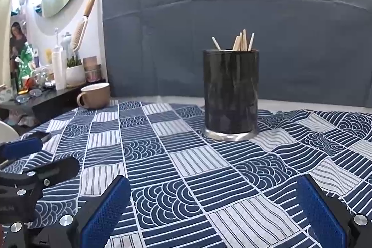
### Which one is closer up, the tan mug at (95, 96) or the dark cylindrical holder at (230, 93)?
The dark cylindrical holder

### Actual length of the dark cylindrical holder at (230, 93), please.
16.3 centimetres

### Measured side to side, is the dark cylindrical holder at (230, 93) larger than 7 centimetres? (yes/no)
Yes

